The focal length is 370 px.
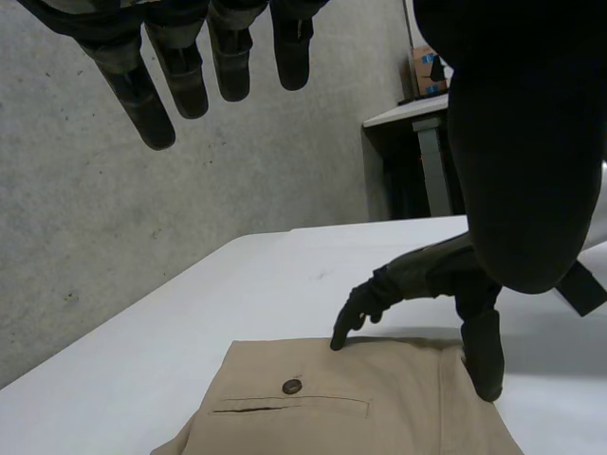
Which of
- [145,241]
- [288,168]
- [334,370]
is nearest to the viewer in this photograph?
[334,370]

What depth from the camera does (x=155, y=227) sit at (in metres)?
0.803

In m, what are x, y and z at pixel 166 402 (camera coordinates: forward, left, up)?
(0.412, 0.154, -0.192)

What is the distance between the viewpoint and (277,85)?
1198 millimetres

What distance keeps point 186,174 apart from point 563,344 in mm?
787

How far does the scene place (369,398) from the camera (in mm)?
319

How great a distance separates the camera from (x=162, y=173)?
32.55 inches

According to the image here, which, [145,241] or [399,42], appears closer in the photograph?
[145,241]

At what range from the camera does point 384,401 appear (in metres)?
0.313

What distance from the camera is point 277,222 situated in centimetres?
116.5

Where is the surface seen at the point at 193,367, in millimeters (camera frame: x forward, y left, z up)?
(464, 138, -171)

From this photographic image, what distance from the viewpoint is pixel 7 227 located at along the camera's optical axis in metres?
0.583

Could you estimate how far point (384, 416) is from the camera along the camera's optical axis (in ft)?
0.980

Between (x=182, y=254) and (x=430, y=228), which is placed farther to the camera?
(x=182, y=254)

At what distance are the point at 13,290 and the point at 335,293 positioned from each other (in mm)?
507

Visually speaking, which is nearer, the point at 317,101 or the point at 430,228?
the point at 430,228

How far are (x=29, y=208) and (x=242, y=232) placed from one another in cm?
50.8

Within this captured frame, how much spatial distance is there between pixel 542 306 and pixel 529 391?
5.05 inches

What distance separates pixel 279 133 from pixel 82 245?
704 mm

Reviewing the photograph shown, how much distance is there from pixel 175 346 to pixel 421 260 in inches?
14.97

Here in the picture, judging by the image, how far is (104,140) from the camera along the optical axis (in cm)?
72.1

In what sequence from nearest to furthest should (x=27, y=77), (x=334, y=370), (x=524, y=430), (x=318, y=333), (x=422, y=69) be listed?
(x=524, y=430) → (x=334, y=370) → (x=318, y=333) → (x=27, y=77) → (x=422, y=69)

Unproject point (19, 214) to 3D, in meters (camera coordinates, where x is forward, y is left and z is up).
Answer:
(0.597, 0.461, 0.026)
